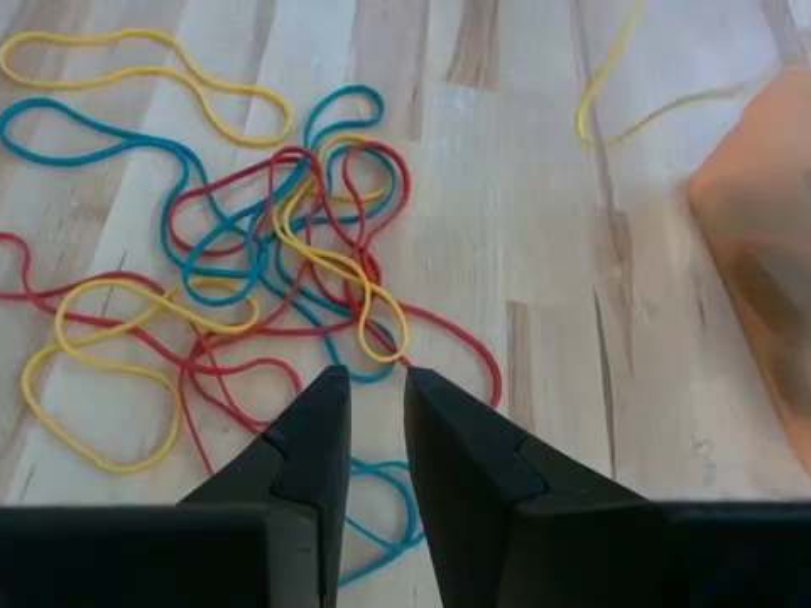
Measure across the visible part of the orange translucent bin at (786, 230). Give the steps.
True span ≈ 15.4 cm
Opposite edges: (783, 75), (783, 423)
Span in the image = 423 − 75 = 348 px
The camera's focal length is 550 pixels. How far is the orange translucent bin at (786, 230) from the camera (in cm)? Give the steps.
Distance = focal length × true span ÷ span in the image = 550 × 15.4 ÷ 348 = 24.3 cm
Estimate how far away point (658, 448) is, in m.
0.229
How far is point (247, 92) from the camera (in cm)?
27.5
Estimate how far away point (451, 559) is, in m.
0.080
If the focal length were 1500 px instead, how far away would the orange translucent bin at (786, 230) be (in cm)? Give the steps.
Distance = focal length × true span ÷ span in the image = 1500 × 15.4 ÷ 348 = 66.4 cm
